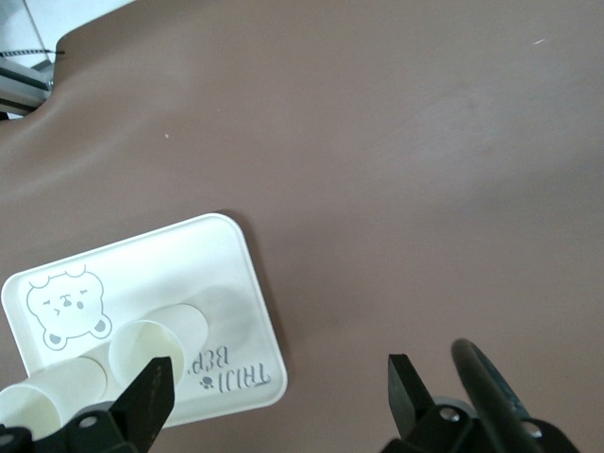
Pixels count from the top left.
[request] What distance separates pixel 278,102 from the camera (cm)? Answer in JSON.
[reply] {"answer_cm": 37.7}
[request] Report the depth value at pixel 406,260. In cm, please. Answer in JSON.
[reply] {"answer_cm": 37.8}
[request] Range to pixel 268,213 (cm)? Answer in JSON.
[reply] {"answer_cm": 39.0}
